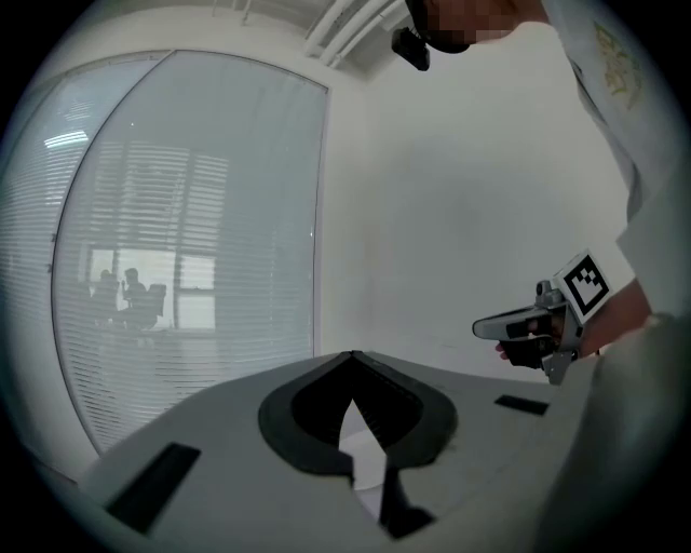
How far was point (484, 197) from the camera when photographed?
0.389 metres

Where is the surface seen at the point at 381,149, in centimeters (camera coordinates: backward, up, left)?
(-76.8, 69.8, -19.5)

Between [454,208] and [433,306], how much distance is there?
345mm

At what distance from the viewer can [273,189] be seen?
543 millimetres

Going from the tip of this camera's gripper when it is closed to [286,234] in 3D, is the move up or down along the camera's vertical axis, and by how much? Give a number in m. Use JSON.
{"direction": "up", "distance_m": 0.199}

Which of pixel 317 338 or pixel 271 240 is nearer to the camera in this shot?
pixel 271 240

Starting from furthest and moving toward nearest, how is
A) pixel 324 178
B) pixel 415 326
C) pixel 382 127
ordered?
pixel 382 127 → pixel 324 178 → pixel 415 326

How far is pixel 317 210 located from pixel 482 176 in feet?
2.017

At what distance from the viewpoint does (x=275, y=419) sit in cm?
4.2

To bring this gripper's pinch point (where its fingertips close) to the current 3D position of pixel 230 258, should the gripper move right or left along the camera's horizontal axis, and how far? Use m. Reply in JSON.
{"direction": "left", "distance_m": 0.381}

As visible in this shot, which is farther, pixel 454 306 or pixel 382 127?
pixel 382 127

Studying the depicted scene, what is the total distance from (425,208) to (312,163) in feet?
1.718

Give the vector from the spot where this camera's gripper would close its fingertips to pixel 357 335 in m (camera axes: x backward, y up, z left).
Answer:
(-0.606, -0.226, -0.043)

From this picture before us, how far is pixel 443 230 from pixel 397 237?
0.661ft

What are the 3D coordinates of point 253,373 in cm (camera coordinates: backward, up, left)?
(-46.7, -34.2, 32.3)

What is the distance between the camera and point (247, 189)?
0.489m

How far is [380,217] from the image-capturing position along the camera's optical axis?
0.765 meters

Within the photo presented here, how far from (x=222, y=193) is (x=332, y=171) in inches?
19.03

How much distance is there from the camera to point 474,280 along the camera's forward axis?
418 mm

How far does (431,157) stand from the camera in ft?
1.755

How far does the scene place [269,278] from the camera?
527mm

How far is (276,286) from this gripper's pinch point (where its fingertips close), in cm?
49.9

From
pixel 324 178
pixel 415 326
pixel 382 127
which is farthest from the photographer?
pixel 382 127

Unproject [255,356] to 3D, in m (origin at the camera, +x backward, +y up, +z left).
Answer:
(-0.478, -0.282, 0.312)

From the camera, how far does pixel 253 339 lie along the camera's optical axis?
18.94 inches

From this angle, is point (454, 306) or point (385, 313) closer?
point (454, 306)

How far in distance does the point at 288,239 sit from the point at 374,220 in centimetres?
44.4
